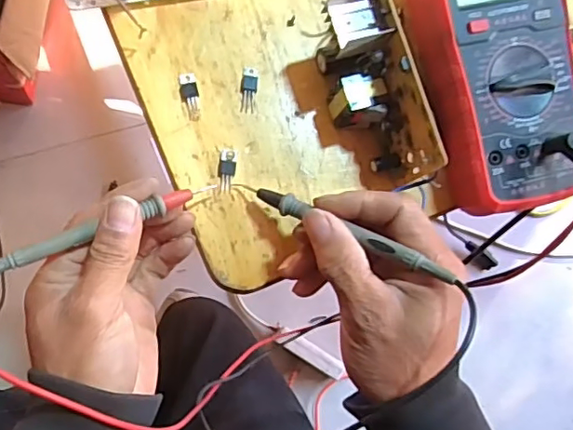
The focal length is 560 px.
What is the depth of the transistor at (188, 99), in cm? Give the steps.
Edge pixels: (186, 74), (195, 120)
Real span ≈ 3.1 cm
Apparent span = √((195 - 186)² + (120 - 74)²) = 47 px
Distance = focal length × real span / apparent span = 560 × 3.1 / 47 = 36.9 cm
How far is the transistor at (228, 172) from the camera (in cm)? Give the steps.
Edge pixels: (229, 149), (224, 190)
Real span ≈ 2.6 cm
Apparent span = √((229 - 224)² + (190 - 149)²) = 41 px
Distance = focal length × real span / apparent span = 560 × 2.6 / 41 = 35.5 cm
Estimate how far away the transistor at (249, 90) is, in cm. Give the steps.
Edge pixels: (250, 68), (246, 113)
Real span ≈ 2.9 cm
Apparent span = √((250 - 246)² + (113 - 68)²) = 45 px
Distance = focal length × real span / apparent span = 560 × 2.9 / 45 = 36.1 cm
